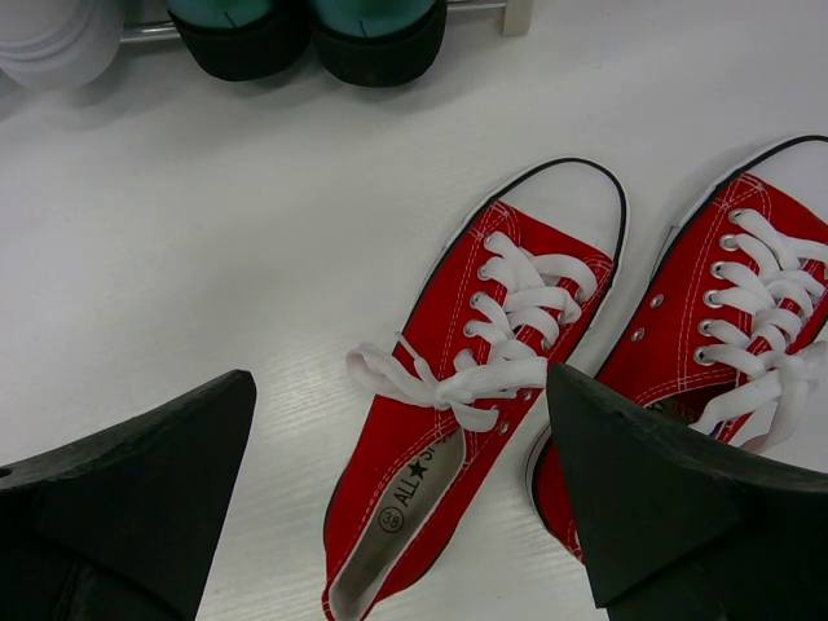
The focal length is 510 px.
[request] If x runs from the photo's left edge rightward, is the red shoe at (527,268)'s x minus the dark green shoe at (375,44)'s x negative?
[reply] No
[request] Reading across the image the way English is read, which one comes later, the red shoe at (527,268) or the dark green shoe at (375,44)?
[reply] The red shoe
